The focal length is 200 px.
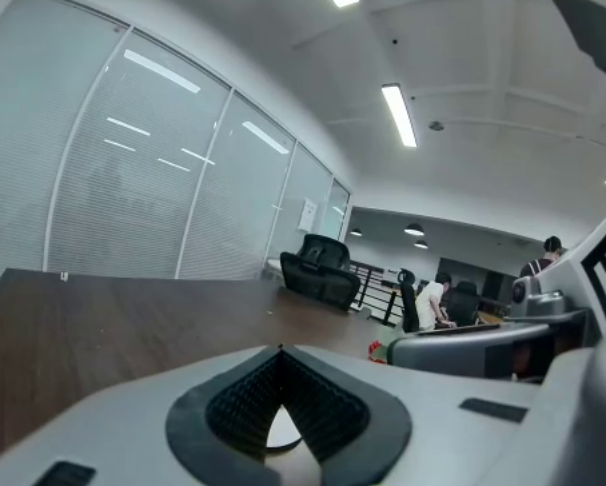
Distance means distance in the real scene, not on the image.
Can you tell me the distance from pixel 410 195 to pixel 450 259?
369.3cm

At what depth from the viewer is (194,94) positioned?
4.524 ft

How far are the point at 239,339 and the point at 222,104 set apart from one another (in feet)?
6.73

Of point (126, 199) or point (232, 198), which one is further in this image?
point (232, 198)

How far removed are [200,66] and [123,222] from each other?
1.55 metres

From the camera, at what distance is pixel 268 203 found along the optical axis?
2.33 metres

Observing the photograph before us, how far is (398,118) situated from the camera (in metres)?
2.18

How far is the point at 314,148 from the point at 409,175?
203.3 cm

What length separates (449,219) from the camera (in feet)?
10.29

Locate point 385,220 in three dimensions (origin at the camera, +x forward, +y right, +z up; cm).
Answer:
(614.8, 257.0, 68.1)

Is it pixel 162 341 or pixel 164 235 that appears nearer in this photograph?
pixel 162 341

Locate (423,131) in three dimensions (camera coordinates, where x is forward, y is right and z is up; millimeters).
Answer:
(3199, 2256, 2015)

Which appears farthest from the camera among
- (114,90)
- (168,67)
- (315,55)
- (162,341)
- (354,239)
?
(354,239)

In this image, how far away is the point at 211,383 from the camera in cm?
6.6

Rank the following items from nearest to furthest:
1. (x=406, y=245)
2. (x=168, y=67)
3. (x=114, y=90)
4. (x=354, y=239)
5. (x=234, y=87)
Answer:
(x=114, y=90) < (x=168, y=67) < (x=234, y=87) < (x=406, y=245) < (x=354, y=239)

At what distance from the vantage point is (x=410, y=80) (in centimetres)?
228.9

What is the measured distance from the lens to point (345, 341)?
61.2 cm

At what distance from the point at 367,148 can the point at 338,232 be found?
1.92 m

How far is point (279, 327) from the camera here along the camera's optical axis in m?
0.59

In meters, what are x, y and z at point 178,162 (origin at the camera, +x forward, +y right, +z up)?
(1.429, -1.036, 0.690)

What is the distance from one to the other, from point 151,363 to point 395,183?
4259mm

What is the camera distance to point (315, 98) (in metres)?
2.67

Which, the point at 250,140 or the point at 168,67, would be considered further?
the point at 250,140
